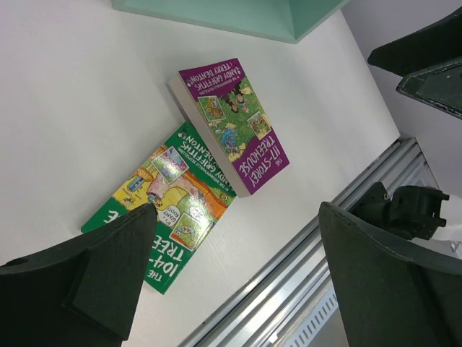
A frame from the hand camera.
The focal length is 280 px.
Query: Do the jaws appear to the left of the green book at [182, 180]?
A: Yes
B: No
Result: B
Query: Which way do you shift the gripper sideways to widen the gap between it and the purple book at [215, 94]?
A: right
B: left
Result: A
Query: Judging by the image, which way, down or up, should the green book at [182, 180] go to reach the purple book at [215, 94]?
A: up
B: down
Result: A
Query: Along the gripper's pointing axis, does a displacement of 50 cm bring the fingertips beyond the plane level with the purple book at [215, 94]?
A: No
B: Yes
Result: B
